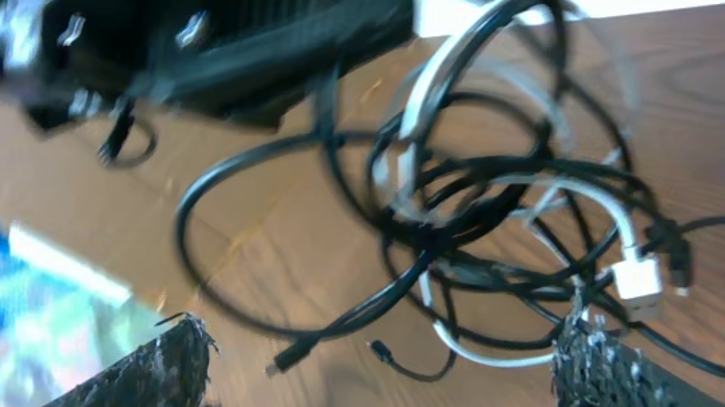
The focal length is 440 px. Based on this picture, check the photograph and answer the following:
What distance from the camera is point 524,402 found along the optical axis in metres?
0.33

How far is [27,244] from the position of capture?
786 millimetres

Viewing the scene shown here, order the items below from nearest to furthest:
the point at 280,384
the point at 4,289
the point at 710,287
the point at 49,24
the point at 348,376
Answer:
the point at 49,24
the point at 710,287
the point at 348,376
the point at 280,384
the point at 4,289

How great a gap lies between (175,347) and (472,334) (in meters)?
0.35

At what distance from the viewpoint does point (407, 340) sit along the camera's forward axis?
1.492 feet

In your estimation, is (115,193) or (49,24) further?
(115,193)

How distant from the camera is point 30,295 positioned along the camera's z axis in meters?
0.81

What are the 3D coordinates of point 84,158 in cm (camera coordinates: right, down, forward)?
(-49.7, -8.1, 78.5)

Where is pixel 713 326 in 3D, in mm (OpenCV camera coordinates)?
(230, 81, 280)

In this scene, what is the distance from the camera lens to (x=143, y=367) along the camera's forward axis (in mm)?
82

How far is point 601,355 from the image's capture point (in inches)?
3.12

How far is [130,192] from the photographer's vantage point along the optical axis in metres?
0.83

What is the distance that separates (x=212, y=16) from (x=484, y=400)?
1.131ft

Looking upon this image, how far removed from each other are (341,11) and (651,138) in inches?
15.34

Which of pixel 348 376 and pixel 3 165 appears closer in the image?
pixel 348 376

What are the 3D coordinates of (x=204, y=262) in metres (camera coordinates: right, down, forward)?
(-0.332, 0.123, 0.925)

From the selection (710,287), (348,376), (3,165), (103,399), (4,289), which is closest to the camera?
(103,399)

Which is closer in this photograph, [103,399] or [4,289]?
[103,399]

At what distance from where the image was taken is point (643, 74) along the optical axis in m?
0.45

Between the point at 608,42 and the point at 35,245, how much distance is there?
0.97m

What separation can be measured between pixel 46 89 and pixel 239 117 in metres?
0.06

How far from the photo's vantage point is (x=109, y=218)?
0.83 m

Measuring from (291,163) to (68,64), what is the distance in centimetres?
82.0
